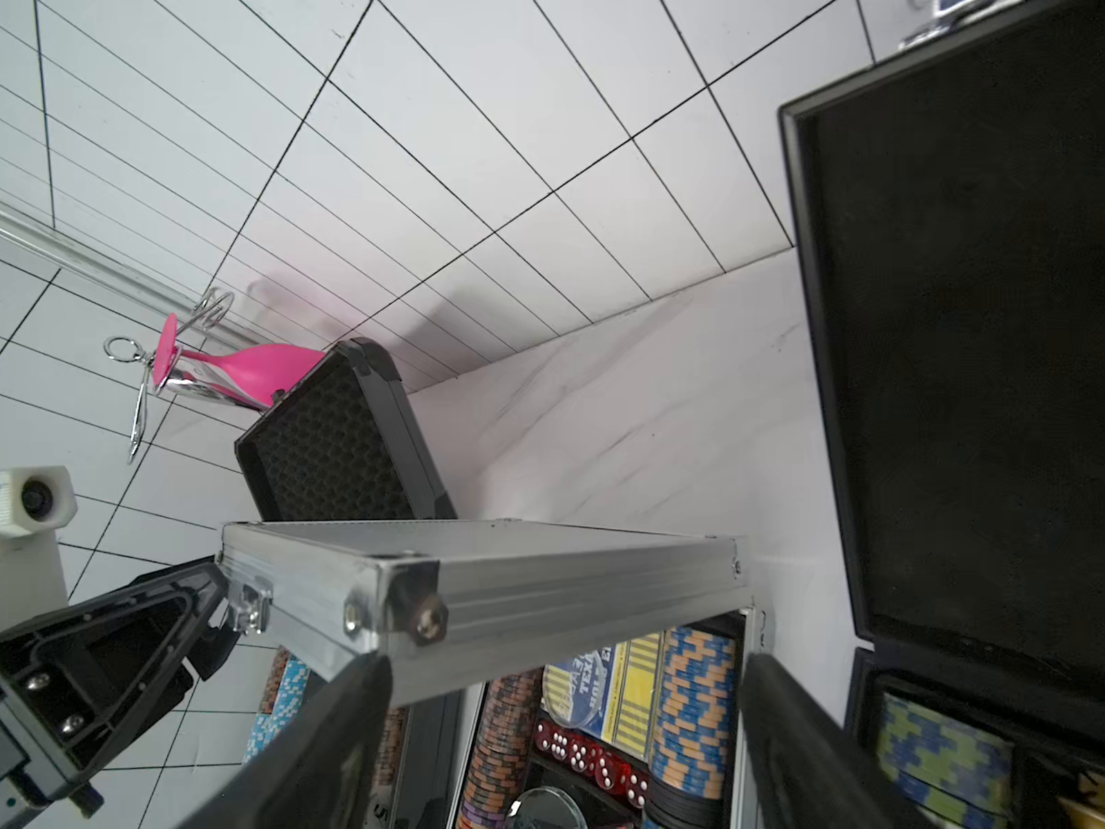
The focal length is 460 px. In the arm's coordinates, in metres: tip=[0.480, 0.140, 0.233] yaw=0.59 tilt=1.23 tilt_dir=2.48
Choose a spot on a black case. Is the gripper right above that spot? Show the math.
Black case: at (1077, 715)
Spot straight below the gripper: (865, 744)
Error right in the image ≈ 0.078 m
Error up in the image ≈ 0.003 m
Image right, in the arm's axes = (cos(yaw), sin(yaw)) = (cos(0.59), sin(0.59)) = (0.831, 0.556)
Image up, in the arm's axes = (-sin(yaw), cos(yaw)) = (-0.556, 0.831)
Move = error right × image right + error up × image up = 0.078 × (0.831, 0.556) + 0.003 × (-0.556, 0.831) = (0.063, 0.046) m
Goal = tip + move = (0.480, 0.140) + (0.063, 0.046) = (0.543, 0.186) m
Length of the move = √(0.063² + 0.046²) = 0.078 m
Lined up (within 0.02 m)? 0.078 ≥ 0.02, so no
